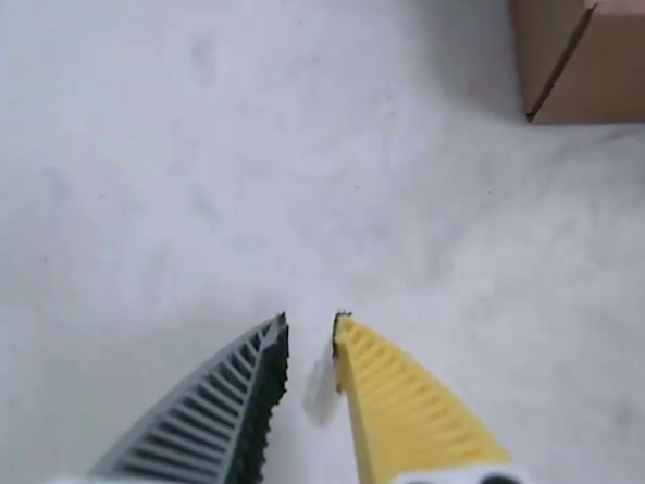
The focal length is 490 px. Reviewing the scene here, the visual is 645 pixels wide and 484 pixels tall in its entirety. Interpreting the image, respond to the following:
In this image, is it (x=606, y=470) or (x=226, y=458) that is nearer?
(x=226, y=458)

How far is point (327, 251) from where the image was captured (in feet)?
0.55

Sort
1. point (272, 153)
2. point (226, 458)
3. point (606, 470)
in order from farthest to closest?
1. point (272, 153)
2. point (606, 470)
3. point (226, 458)

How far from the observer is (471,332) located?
0.15 meters

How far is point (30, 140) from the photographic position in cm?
19.7

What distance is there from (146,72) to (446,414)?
17.8cm

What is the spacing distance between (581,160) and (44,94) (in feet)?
0.69

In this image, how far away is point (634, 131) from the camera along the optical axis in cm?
17.4

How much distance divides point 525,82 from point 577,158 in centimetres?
3.4

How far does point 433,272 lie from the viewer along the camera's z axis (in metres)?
0.16

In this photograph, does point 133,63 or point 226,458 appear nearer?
point 226,458

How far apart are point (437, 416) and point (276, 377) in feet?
0.13

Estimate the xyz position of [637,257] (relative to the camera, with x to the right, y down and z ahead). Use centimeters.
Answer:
(10.1, 0.5, 15.8)

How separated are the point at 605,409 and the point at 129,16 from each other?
23.3cm

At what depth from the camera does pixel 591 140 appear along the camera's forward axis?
174 mm

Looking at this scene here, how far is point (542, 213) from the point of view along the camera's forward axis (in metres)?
0.17

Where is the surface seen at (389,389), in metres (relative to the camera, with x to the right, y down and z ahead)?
(0.014, 0.032, 0.105)

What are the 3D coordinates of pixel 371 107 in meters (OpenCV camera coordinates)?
(0.019, -0.051, 0.187)

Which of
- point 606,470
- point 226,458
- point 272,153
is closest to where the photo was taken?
point 226,458

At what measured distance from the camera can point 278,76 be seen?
19.6 centimetres

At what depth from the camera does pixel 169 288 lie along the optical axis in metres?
0.17

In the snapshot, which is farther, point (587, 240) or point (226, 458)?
point (587, 240)

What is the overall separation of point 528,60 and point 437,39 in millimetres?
36
